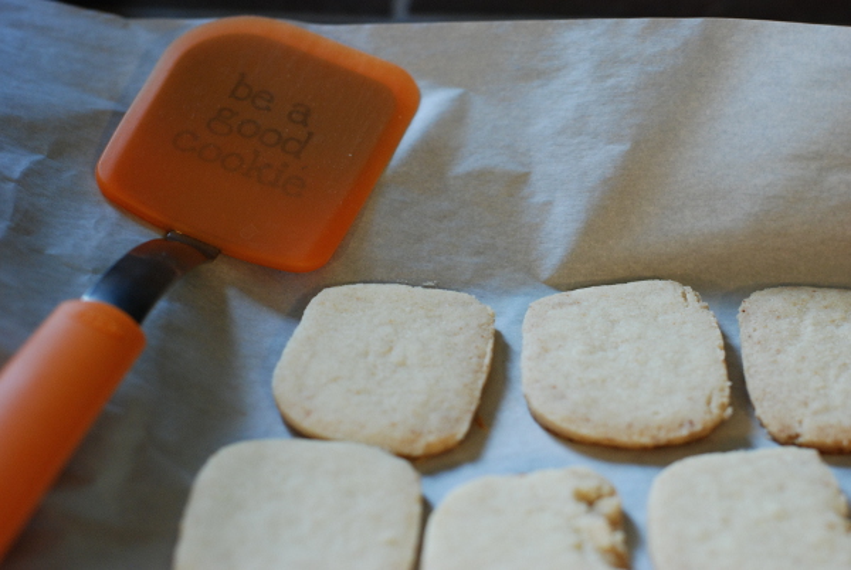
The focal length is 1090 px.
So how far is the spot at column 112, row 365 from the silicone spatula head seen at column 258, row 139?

86 mm

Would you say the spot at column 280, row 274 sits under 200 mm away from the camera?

No

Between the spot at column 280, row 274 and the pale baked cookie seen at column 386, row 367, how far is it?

48 mm

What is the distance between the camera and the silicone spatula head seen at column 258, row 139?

306 mm

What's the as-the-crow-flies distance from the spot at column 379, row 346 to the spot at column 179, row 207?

69 mm

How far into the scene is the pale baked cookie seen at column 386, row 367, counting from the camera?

275 mm

